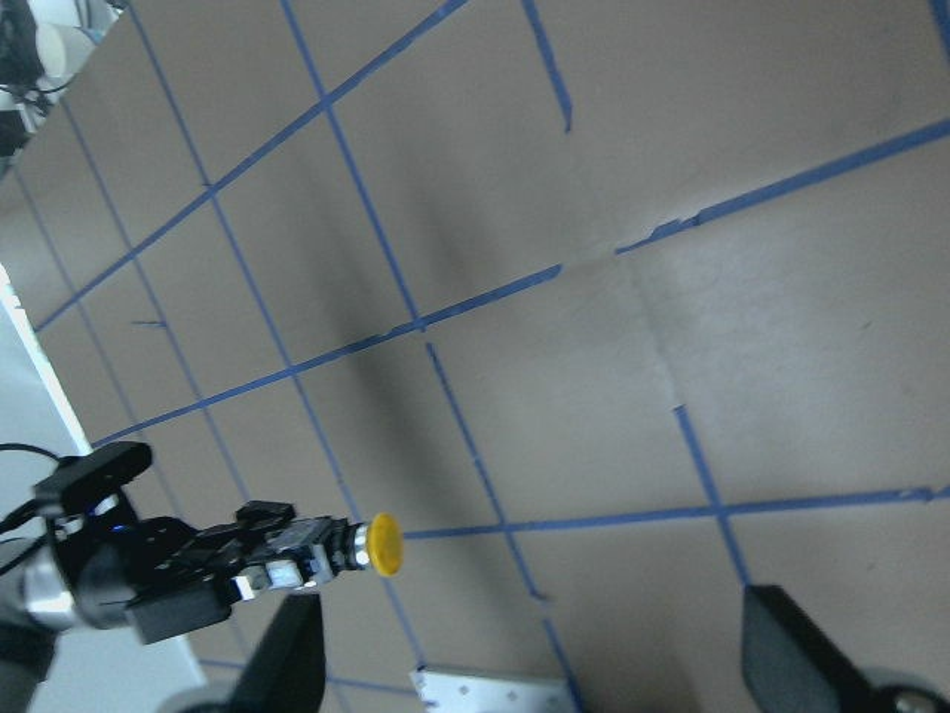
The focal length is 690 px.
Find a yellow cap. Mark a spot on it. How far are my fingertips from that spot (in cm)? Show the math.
Where the fingertips would meet: pixel (528, 605), depth ≈ 16.0 cm
Yellow cap: pixel (383, 538), depth ≈ 47.9 cm
Forward = object depth - fingertip depth = 47.9 - 16.0 = 31.9 cm
Right of the fingertips ≈ -7.7 cm
Down from the fingertips ≈ 6.8 cm
Straight-line distance = √(forward² + right² + down²) = √(31.9² + (-7.7)² + 6.8²) = 33.5 cm
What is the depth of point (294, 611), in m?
0.14
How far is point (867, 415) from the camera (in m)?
0.49
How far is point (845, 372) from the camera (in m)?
0.49
